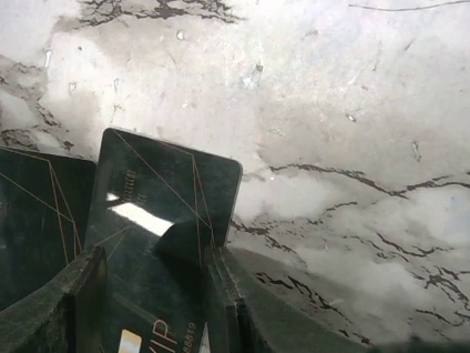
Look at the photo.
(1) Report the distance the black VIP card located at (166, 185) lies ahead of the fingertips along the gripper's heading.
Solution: Along where the gripper points, the separation between its tips and the black VIP card located at (166, 185) is 2.3 cm.
